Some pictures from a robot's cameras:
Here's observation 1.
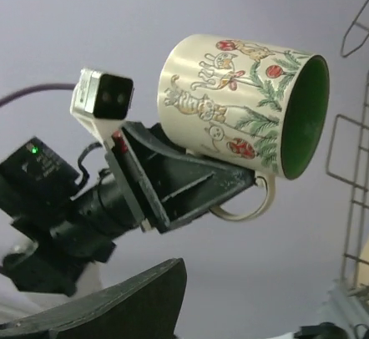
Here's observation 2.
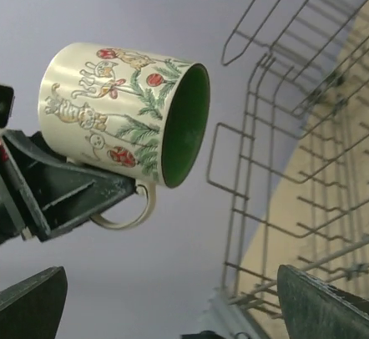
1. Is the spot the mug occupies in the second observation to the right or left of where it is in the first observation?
left
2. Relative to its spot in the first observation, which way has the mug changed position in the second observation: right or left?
left
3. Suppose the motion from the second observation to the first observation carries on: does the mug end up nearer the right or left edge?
right
